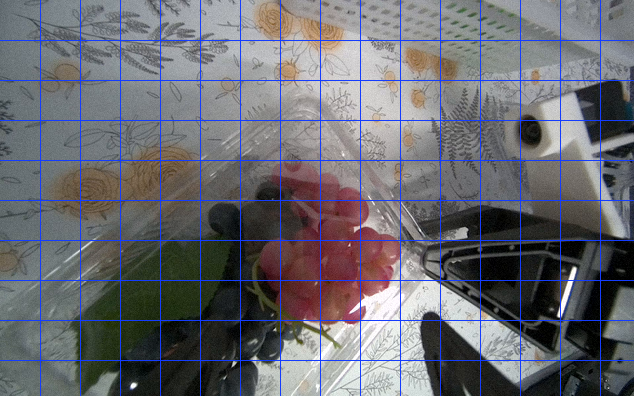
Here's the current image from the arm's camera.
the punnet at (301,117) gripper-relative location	16 mm to the left; 59 mm up; 135 mm forward
